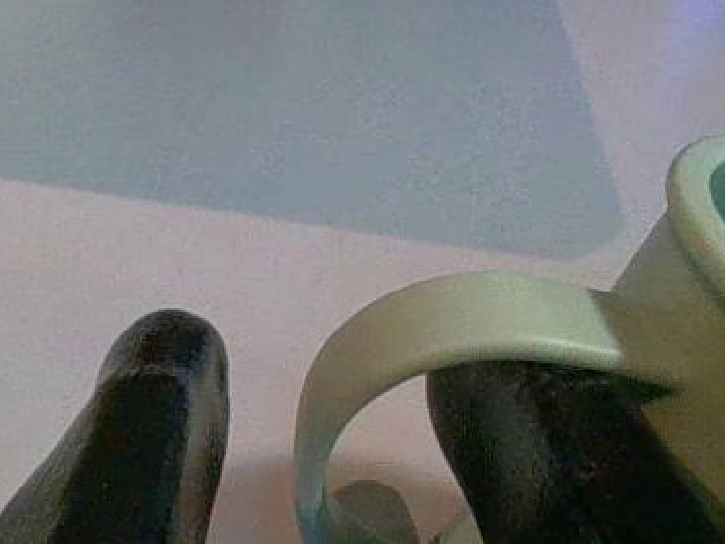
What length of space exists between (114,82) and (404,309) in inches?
10.64

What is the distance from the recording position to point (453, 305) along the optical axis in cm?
8.7

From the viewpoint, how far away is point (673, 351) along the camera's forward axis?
85 mm

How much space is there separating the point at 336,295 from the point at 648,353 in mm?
144

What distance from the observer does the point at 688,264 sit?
0.09m

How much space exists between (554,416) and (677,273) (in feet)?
0.07

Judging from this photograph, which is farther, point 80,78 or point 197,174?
point 80,78

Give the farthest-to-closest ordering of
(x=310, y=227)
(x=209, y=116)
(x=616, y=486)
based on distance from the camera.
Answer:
(x=209, y=116) > (x=310, y=227) > (x=616, y=486)

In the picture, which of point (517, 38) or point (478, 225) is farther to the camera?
point (517, 38)

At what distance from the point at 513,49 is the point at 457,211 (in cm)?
15.6

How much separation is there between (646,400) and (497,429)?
1.6cm

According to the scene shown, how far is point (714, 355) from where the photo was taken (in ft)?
0.27

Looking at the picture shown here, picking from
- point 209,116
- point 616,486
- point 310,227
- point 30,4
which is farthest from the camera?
point 30,4

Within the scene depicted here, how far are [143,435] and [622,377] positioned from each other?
4.9cm

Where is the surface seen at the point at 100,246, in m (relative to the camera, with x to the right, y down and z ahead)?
(-0.079, -0.008, 0.230)

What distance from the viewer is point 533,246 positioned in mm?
252

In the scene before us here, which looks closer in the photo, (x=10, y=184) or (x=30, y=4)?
(x=10, y=184)

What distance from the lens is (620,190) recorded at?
0.28m

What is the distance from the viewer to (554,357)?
0.08m

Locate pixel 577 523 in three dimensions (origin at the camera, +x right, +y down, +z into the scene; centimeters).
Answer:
(1.8, 2.1, 6.8)

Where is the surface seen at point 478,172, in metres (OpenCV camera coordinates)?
(0.040, -0.035, 0.287)

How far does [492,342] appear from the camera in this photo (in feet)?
0.27

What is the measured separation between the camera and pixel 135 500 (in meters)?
0.06
